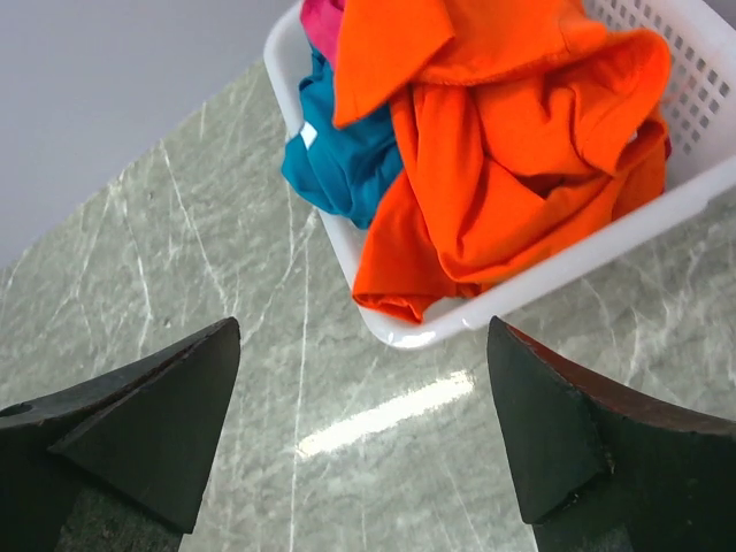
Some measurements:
Starting from the middle of the photo, should the arm slide right or left to touch the basket at [702, 106]? Return JSON. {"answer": "right"}
To drag the basket at [702, 106] away from the centre of the photo, which way should it be pulled, left or right? Return JSON. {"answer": "right"}
